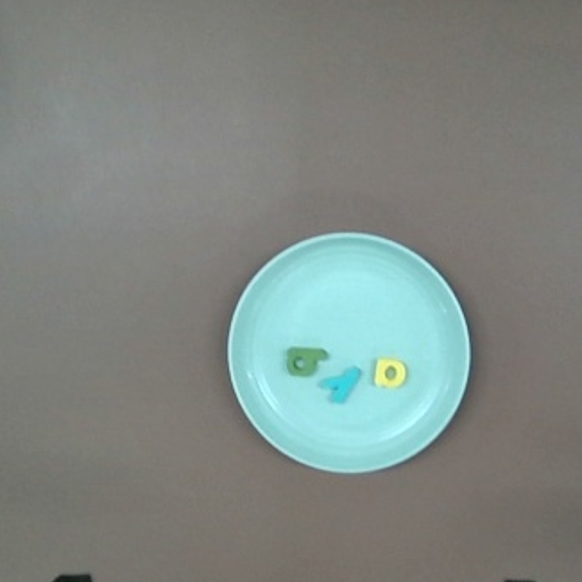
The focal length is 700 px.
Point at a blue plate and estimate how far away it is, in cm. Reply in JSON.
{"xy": [348, 326], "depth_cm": 58.7}
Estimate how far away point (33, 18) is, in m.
0.578
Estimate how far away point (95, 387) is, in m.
0.616
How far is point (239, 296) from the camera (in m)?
0.596
